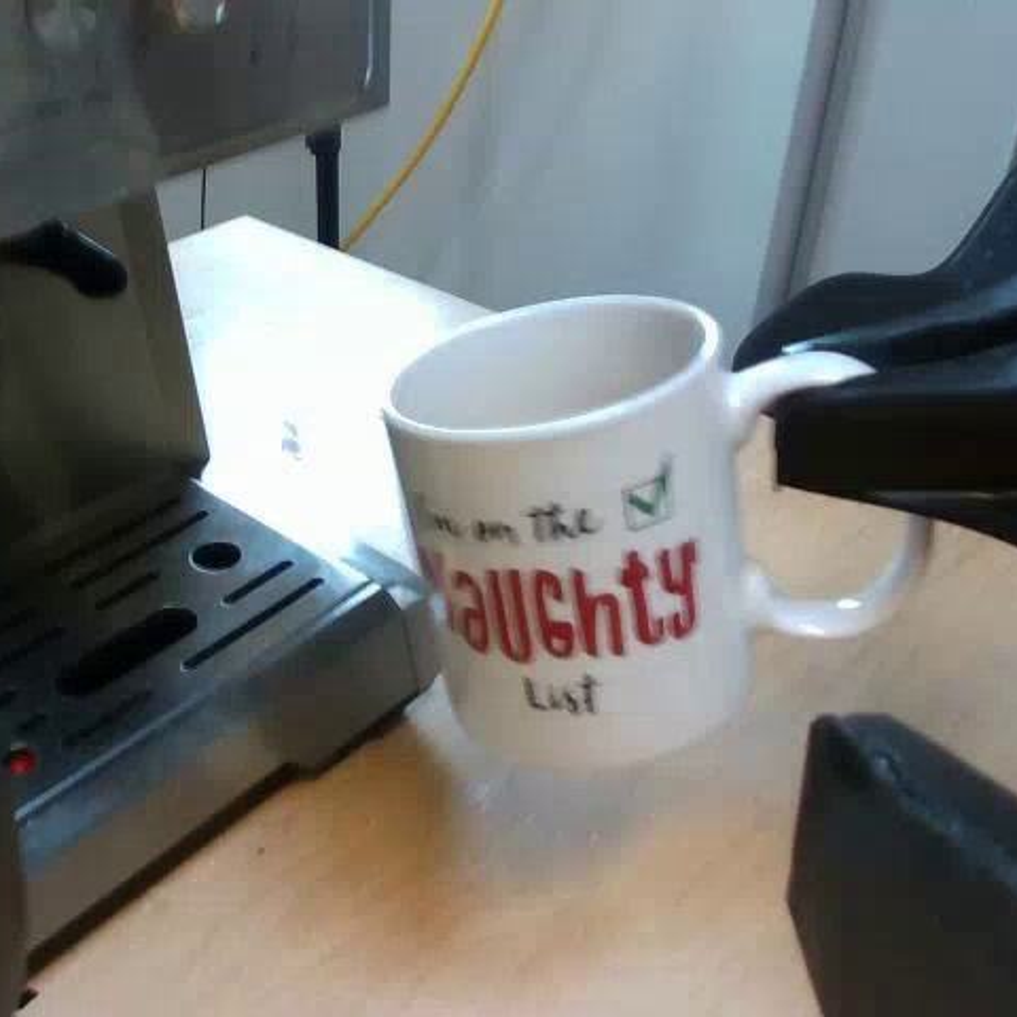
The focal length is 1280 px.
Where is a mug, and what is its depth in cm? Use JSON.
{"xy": [573, 530], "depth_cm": 27.7}
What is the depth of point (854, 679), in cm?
51.3
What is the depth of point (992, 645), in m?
0.531
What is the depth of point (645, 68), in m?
1.285
